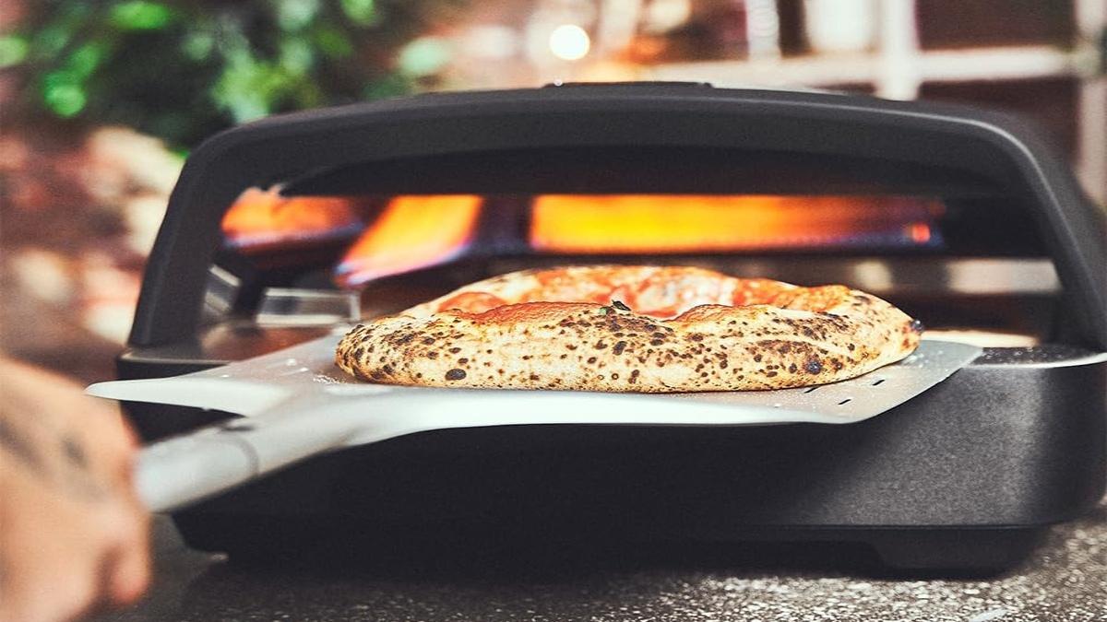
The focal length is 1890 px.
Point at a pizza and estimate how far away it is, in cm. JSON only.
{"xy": [632, 332], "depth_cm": 95.4}
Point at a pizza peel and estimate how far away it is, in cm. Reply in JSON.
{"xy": [366, 416], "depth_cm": 84.9}
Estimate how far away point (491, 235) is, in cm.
137.1
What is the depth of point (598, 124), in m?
1.03
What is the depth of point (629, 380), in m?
0.94
